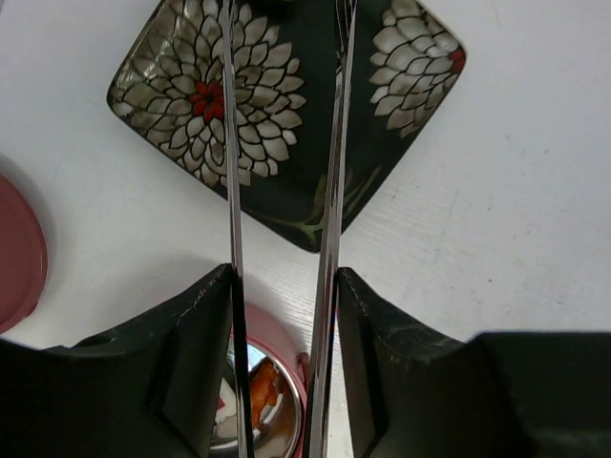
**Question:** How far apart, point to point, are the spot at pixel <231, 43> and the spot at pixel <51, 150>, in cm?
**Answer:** 15.5 cm

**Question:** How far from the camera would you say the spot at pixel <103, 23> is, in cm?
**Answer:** 26.6 cm

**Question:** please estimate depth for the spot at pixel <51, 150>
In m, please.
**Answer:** 0.276 m

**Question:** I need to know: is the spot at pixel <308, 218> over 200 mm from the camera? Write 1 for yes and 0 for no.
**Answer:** 1

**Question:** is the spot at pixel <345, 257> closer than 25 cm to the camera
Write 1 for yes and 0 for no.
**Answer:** 0

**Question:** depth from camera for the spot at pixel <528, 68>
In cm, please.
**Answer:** 30.1 cm

